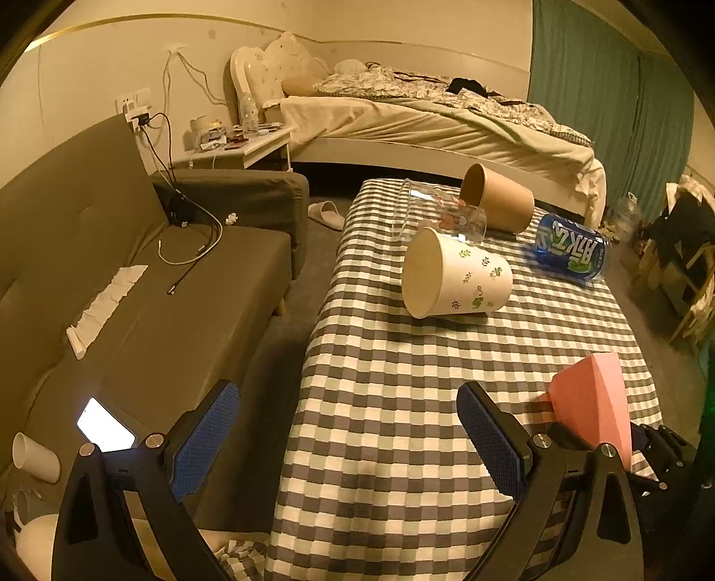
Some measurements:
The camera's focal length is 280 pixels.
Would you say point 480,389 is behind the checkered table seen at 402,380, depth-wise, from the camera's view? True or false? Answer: false
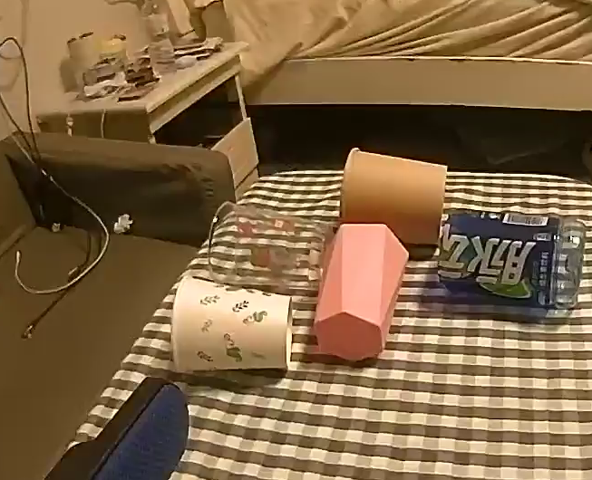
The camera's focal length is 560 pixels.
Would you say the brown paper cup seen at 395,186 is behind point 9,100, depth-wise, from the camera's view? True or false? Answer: false
